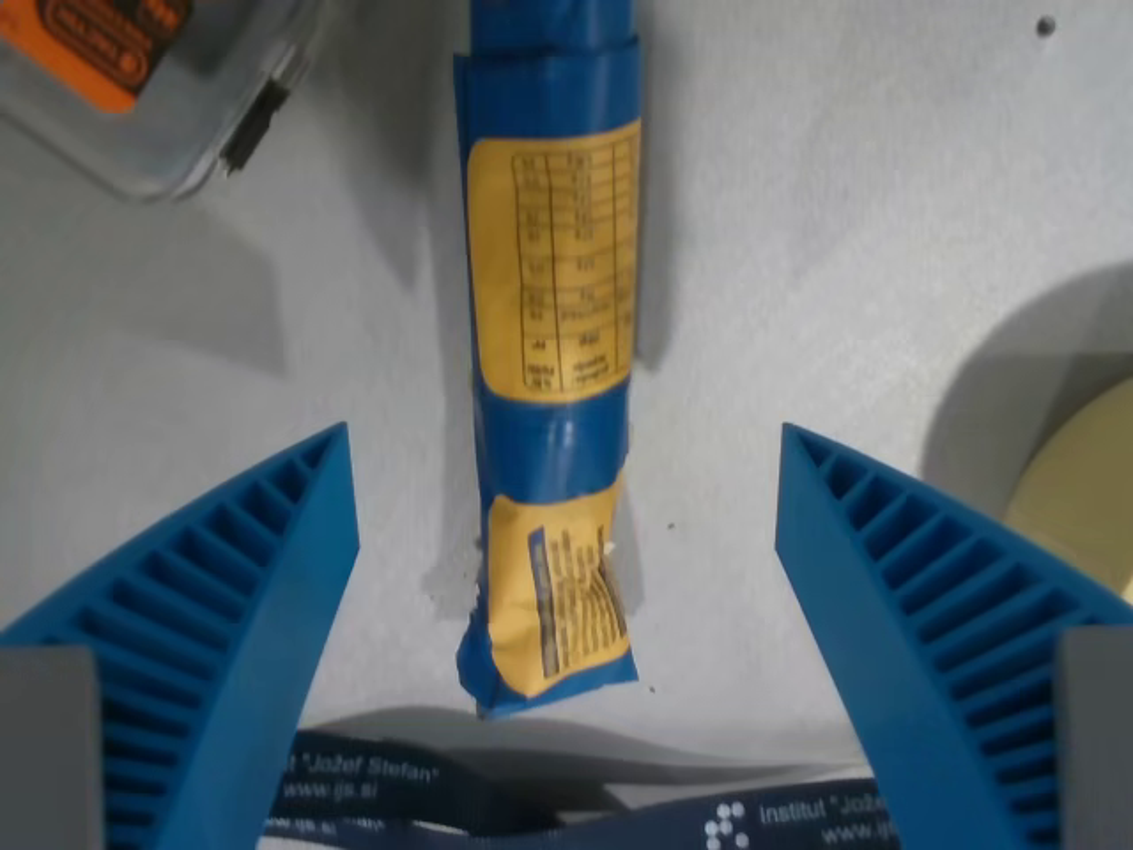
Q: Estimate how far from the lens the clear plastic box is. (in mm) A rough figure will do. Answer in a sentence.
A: The depth is 189 mm.
